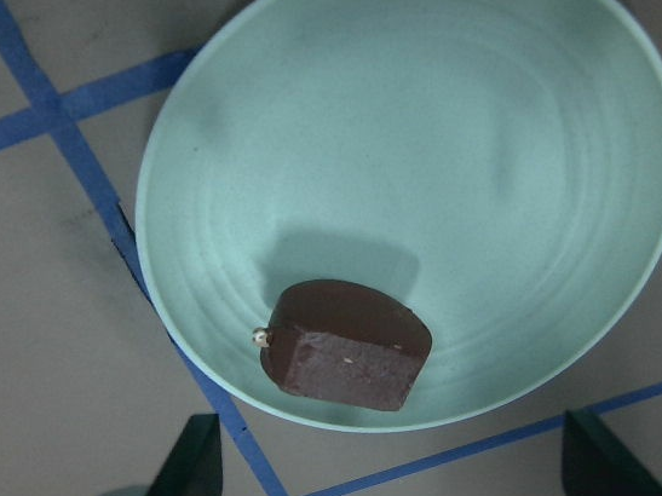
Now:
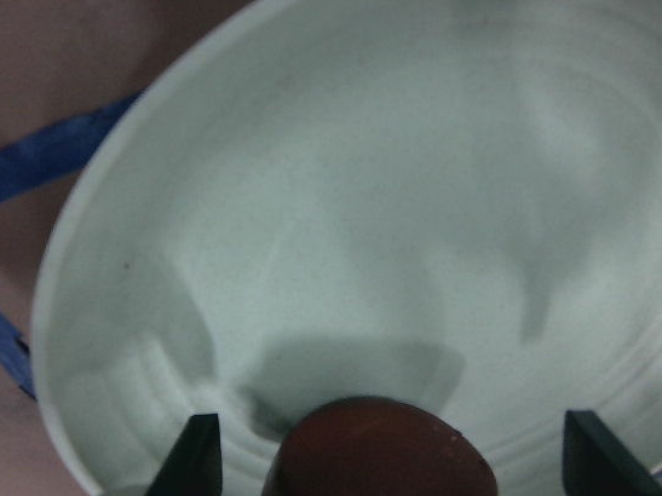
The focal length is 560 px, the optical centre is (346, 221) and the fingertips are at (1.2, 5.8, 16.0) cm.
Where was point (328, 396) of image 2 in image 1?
[318, 276]
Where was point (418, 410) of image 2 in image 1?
[382, 294]
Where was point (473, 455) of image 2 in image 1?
[417, 320]
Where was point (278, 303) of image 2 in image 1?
[288, 195]
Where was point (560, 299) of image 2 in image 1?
[488, 220]
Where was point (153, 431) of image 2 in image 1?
[196, 280]
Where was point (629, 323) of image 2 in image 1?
[544, 249]
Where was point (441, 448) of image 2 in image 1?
[393, 311]
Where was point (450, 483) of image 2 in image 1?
[397, 328]
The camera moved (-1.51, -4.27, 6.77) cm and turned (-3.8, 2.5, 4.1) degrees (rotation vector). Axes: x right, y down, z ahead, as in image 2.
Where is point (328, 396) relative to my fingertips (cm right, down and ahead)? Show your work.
Same point in image 1: (318, 276)
Lens distortion: small
Corrected for the turn = (318, 276) rotated by (3.8, -2.5, -4.1) degrees = (296, 242)
Parallax in y = 242 − 396 = -154 px
Pixels from centre = 242 − 221 = 21 px
Depth = (focal length × move down − pixels from centre × move ahead) / parallax = (560 × (-4.27) − 21 × 6.77) / (-154) = (-2391.2 − 142.17) / (-154) = -2533.37 / (-154) = 16.5 cm
Right of the camera = (x − centre x) × depth / focal length = (328 − 346) × 16.5 / 560 = -0.5 cm
Down from the camera = (y − centre y) × depth / focal length = (396 − 221) × 16.5 / 560 = 5.2 cm
From the fingertips = (right, down, depth) − fingertips = (-0.5, 5.2, 16.5) − (1.2, 5.8, 16.0) = (-1.7, -0.6, 0.5) cm
Between the fingers? yes
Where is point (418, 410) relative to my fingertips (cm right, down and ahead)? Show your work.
Same point in image 1: (382, 294)
Lens distortion: small
Corrected for the turn = (382, 294) rotated by (3.8, -2.5, -4.1) degrees = (361, 255)
Parallax in y = 255 − 410 = -155 px
Pixels from centre = 255 − 221 = 34 px
Depth = (focal length × move down − pixels from centre × move ahead) / parallax = (560 × (-4.27) − 34 × 6.77) / (-155) = (-2391.2 − 230.18) / (-155) = -2621.38 / (-155) = 16.9 cm
Right of the camera = (x − centre x) × depth / focal length = (418 − 346) × 16.9 / 560 = 2.2 cm
Down from the camera = (y − centre y) × depth / focal length = (410 − 221) × 16.9 / 560 = 5.7 cm
From the fingertips = (right, down, depth) − fingertips = (2.2, 5.7, 16.9) − (1.2, 5.8, 16.0) = (1.0, -0.1, 0.9) cm
Between the fingers? maybe
